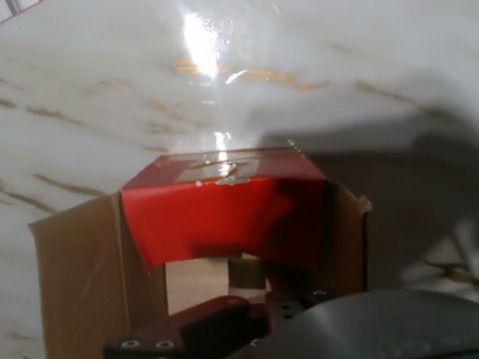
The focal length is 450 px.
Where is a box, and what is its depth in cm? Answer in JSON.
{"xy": [225, 203], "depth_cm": 26.1}
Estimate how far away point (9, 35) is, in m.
0.381
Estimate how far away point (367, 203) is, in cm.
19.3
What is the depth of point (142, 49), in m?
0.375
